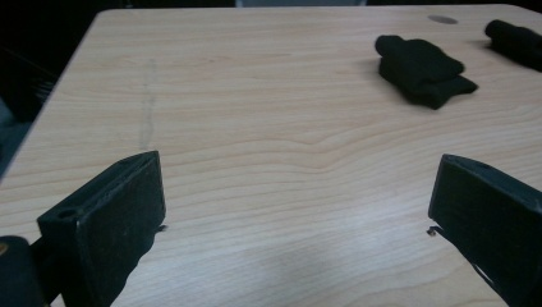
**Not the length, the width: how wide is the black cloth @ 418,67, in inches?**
3.6

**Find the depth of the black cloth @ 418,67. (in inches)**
10.2

